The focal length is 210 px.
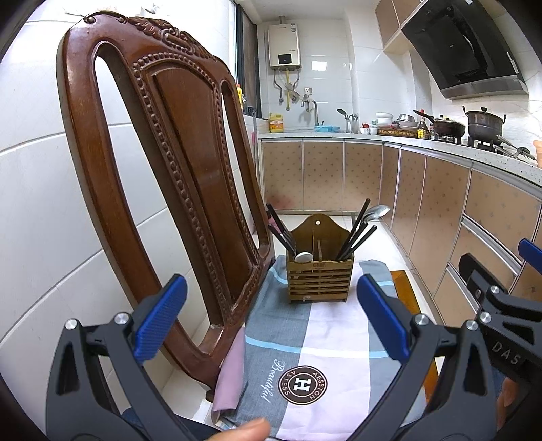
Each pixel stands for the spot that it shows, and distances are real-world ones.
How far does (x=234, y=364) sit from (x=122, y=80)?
1.436 feet

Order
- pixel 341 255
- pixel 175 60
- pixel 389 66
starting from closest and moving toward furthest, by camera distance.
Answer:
pixel 175 60 < pixel 341 255 < pixel 389 66

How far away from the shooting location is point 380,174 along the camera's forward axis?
1768 mm

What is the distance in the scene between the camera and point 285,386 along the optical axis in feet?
0.87

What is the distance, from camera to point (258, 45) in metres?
1.93

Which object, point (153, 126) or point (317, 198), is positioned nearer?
point (153, 126)

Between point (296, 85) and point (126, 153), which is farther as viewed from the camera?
point (296, 85)

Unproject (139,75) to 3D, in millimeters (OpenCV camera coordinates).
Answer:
(-168, -178, 180)

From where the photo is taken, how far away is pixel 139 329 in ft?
0.20

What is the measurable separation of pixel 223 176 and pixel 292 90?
2.24m

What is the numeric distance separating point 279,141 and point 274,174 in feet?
1.06

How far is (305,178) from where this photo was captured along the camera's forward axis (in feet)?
6.41

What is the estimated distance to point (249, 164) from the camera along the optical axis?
487mm

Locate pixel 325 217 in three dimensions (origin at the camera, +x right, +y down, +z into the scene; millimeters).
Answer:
(115, 5, 438)

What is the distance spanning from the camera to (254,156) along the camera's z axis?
5.193 ft

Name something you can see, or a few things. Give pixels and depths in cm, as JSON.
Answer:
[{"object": "round dark brown badge", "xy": [303, 385], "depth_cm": 26.4}, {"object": "checked cloth", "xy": [325, 343], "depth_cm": 34.7}, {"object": "wooden utensil caddy", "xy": [318, 273], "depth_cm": 42.0}, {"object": "plaid cloth", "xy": [325, 325], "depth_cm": 39.0}]

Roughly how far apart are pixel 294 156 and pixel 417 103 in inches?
54.44

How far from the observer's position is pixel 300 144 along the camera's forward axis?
183.0cm
